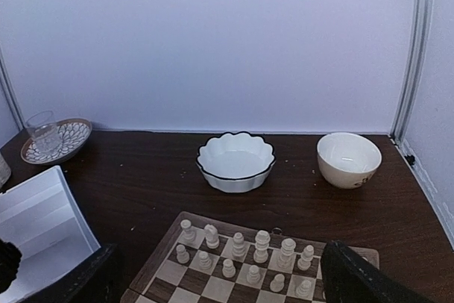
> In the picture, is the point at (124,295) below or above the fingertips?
In the picture, the point at (124,295) is below the fingertips.
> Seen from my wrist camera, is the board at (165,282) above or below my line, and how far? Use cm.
Measured in the wrist cam image, the board's vertical distance from the end effector's aim line is 18.8 cm down.
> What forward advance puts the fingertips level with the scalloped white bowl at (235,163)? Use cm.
The forward offset of the scalloped white bowl at (235,163) from the gripper's fingertips along the gripper's pointing direction is 34.8 cm.
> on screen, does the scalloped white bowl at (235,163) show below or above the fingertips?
In the camera image, the scalloped white bowl at (235,163) is above the fingertips.
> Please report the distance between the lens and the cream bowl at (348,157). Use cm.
The cream bowl at (348,157) is at a depth of 42.7 cm.
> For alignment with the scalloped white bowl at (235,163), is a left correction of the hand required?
No.
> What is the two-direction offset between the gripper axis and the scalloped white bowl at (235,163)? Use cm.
In the tool frame, pointing the fingers straight at the scalloped white bowl at (235,163) calls for a shift of 2.9 cm right and 17.1 cm down.
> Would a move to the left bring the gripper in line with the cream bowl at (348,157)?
No.
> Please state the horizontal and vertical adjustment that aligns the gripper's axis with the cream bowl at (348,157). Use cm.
Aligning the claw with the cream bowl at (348,157) in the tool frame takes 23.8 cm right and 13.9 cm down.
